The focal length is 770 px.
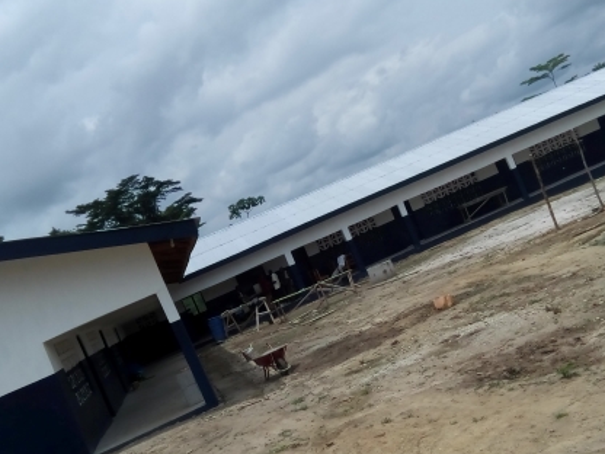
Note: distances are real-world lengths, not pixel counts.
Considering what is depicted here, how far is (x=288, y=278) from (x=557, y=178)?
12817mm

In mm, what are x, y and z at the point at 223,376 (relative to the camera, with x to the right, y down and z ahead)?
(-1922, 3617, 18585)

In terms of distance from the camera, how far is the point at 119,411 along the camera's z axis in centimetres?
1873

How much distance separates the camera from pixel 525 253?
1824cm

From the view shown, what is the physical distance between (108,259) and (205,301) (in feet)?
63.5

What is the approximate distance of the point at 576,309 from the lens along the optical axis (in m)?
10.3

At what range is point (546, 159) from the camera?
34.4 m

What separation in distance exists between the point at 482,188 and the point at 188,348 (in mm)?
23499

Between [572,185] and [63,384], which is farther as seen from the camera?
[572,185]

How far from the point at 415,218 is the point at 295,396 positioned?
2227cm

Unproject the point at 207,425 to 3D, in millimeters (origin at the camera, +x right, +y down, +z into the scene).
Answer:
(-1575, 3282, 12620)

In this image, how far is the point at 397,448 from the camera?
24.9ft

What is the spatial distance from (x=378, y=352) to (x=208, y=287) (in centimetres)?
1870

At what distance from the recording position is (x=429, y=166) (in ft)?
107

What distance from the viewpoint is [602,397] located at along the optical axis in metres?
6.75

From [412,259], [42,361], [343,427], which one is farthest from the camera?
[412,259]

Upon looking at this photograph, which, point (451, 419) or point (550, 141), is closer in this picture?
point (451, 419)

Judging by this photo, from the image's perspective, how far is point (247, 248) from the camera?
30.4m

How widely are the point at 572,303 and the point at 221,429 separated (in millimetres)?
5529

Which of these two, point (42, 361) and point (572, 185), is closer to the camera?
point (42, 361)

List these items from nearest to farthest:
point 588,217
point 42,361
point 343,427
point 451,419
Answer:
point 451,419
point 343,427
point 42,361
point 588,217

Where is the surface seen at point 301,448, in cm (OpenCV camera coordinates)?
(-1, 263, 903)

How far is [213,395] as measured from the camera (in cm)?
1402
